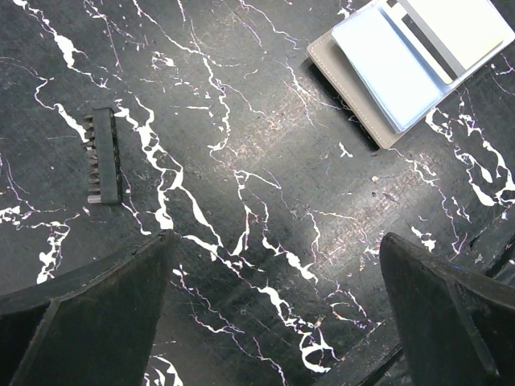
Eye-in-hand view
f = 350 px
For the fingertips to be even with the blue card located at (388, 64), the arm must advance 7.2 inches.
Measured sideways from the fingers, the position of the card holder located at (353, 100) is 2.4 inches right.
Along where the gripper points, the separation between its tips and the card holder located at (353, 100) is 6.2 inches.
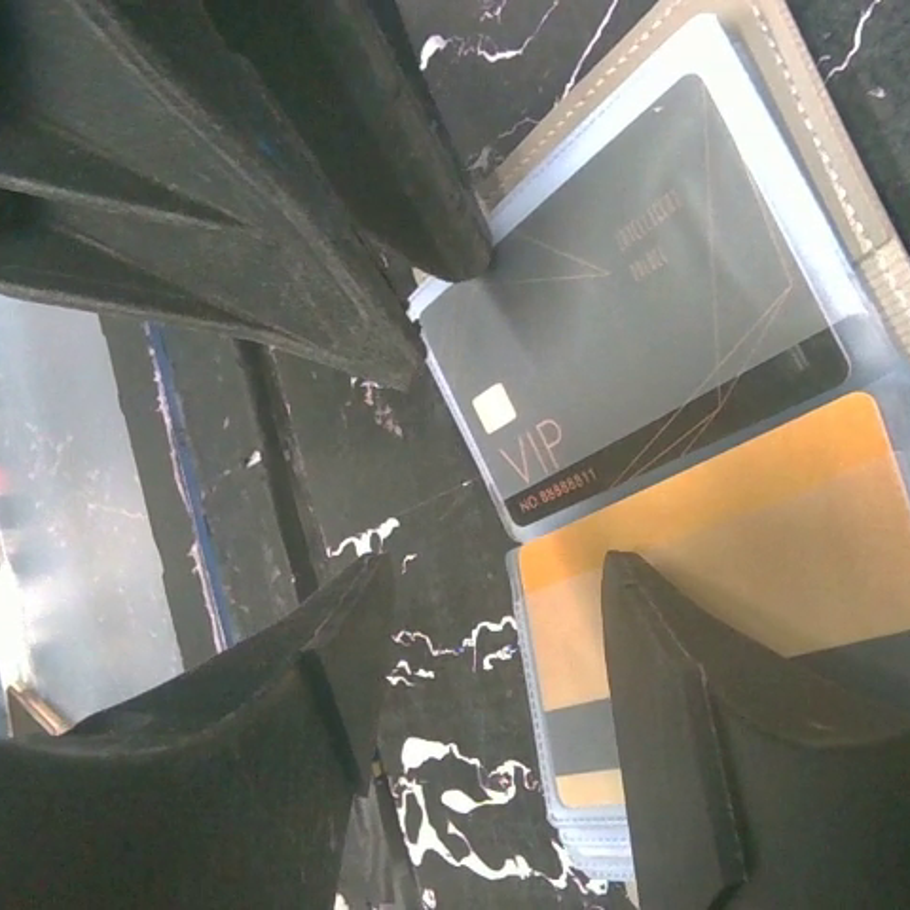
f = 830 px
For the fingertips to be even with the VIP card located at (632, 323), the arm must advance 1.2 inches.
Measured sideways from the fingers, the position of the orange card located at (764, 550) is 1.9 inches right.
